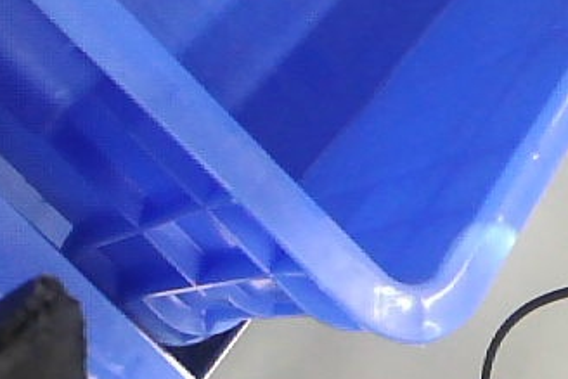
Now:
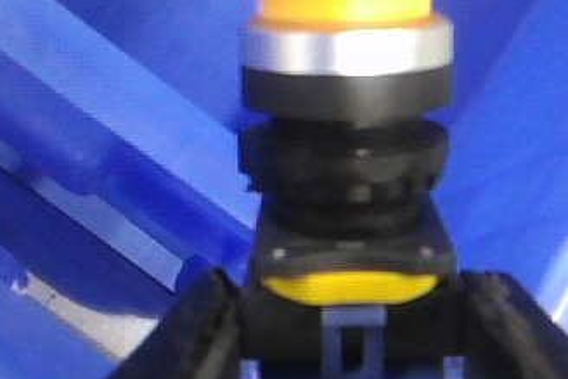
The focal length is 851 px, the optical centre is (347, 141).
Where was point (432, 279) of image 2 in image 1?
moved
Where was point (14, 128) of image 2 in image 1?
out of view
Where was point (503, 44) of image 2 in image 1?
[387, 70]
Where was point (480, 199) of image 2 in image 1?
[373, 198]
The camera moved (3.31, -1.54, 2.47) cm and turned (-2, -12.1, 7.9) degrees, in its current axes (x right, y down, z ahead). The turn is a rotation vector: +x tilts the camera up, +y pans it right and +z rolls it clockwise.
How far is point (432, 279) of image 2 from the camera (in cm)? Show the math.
In image 1: it moved, so can't triangulate
Depth by eye ≈ 10.6 cm
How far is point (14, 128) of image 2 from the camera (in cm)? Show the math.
In image 1: out of view, so can't triangulate
Depth by eye ≈ 18.9 cm
